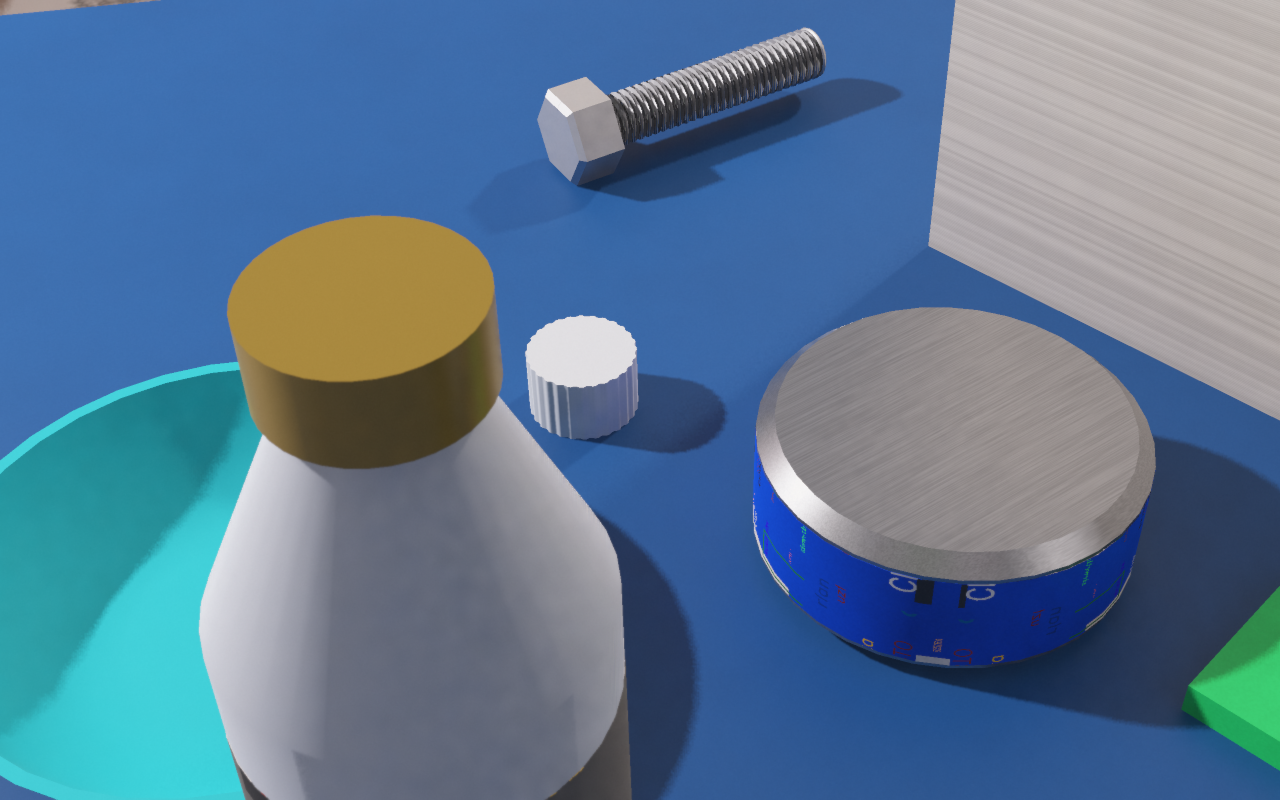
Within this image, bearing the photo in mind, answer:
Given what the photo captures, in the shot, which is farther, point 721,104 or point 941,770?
point 721,104

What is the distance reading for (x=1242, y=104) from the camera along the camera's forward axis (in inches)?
14.91

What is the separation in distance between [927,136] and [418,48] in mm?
167

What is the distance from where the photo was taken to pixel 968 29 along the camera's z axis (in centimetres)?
42.3

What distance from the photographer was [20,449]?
0.38 metres

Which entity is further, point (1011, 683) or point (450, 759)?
point (1011, 683)

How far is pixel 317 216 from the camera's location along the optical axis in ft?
1.60

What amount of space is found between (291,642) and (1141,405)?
0.896ft

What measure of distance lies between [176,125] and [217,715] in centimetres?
23.5

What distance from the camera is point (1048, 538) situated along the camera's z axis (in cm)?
34.1

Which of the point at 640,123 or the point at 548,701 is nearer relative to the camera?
the point at 548,701

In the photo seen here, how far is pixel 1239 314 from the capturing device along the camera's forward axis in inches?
16.07

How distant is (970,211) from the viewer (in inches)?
17.84

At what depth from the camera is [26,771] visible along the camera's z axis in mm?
315

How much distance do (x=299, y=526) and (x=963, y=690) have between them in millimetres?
196

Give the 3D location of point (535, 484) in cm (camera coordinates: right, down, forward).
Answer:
(-1.3, 1.0, 21.1)

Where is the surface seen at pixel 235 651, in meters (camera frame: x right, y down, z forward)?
(-0.050, 0.031, 0.212)
